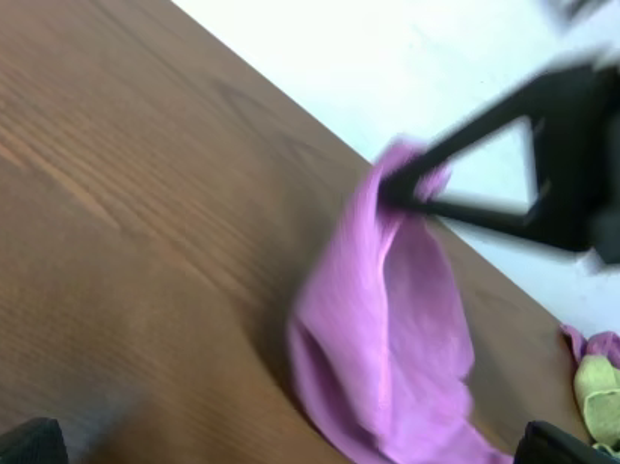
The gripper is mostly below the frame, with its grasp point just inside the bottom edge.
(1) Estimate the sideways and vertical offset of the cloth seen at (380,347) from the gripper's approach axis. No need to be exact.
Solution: Move 0.05 m to the right and 0.07 m down.
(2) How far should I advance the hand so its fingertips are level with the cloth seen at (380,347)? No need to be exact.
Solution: The cloth seen at (380,347): 0.13 m.
